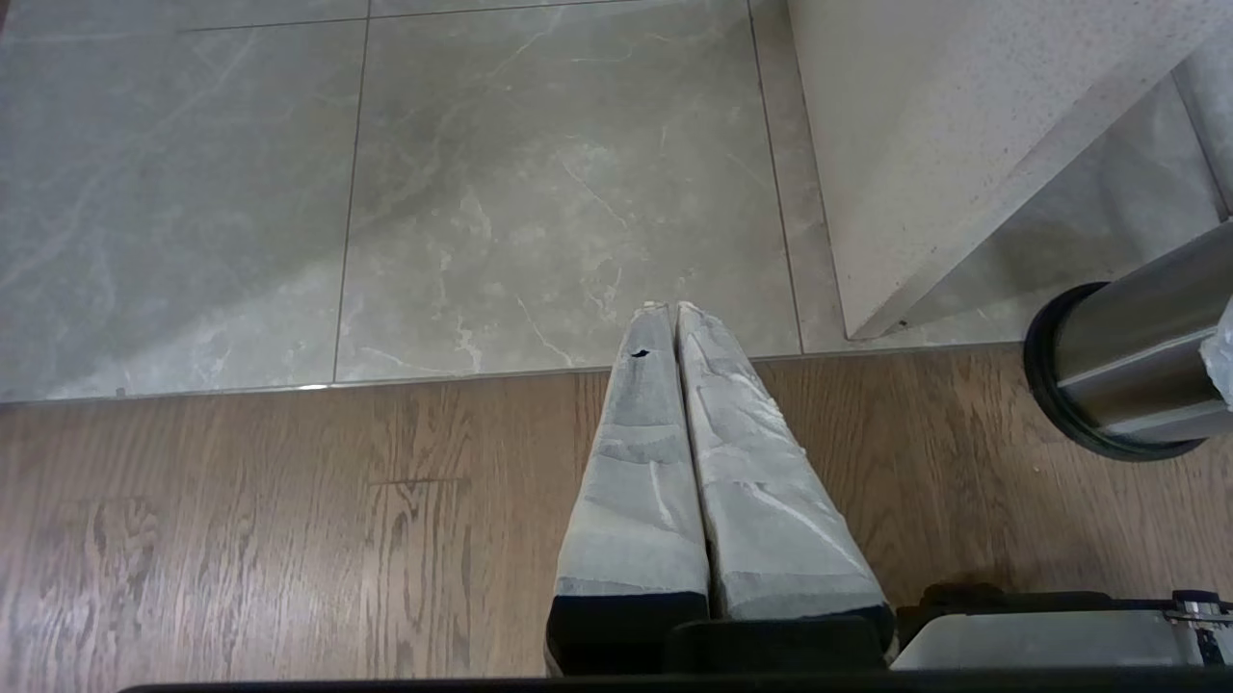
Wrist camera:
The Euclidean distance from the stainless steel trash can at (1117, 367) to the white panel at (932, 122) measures 36 cm.
